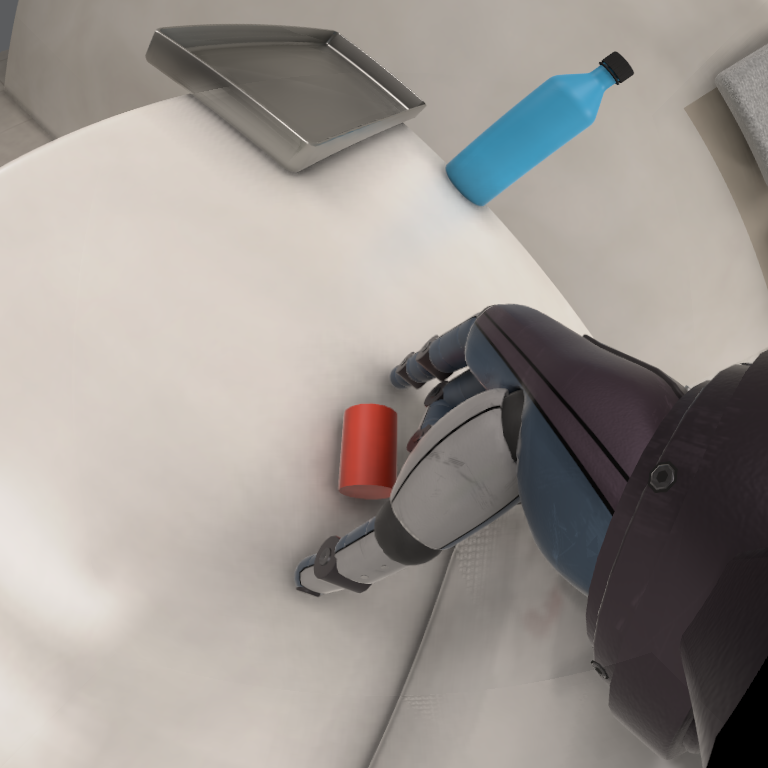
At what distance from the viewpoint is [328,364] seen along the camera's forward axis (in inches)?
6.78

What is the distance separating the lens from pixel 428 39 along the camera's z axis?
1.692 ft

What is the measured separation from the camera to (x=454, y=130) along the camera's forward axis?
631 millimetres

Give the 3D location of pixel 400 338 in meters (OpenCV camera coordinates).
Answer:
(0.009, -0.024, 0.210)

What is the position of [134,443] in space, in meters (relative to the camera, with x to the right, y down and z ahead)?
(-0.079, 0.019, 0.108)

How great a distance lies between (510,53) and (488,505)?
0.752m

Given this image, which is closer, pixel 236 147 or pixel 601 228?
pixel 236 147

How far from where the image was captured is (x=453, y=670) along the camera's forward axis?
11.7 cm

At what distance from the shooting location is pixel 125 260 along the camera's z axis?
0.414 feet

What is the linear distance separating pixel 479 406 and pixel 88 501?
0.367ft

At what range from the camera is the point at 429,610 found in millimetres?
152

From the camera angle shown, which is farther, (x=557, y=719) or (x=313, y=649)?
(x=313, y=649)

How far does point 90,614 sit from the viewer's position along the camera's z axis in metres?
0.078

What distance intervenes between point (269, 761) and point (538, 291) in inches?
16.77

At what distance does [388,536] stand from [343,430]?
0.230 feet

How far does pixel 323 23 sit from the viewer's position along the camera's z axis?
53.2cm

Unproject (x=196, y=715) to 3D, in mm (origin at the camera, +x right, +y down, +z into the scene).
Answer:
(-57, 101, 82)

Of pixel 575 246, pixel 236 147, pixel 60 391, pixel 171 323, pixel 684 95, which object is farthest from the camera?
pixel 575 246

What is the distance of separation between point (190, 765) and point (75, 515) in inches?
3.40

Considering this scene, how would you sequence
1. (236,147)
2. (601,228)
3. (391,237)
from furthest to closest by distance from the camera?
(601,228) > (391,237) > (236,147)

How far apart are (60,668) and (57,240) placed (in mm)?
146

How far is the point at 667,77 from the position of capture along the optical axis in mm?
408

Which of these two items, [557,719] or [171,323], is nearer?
[557,719]
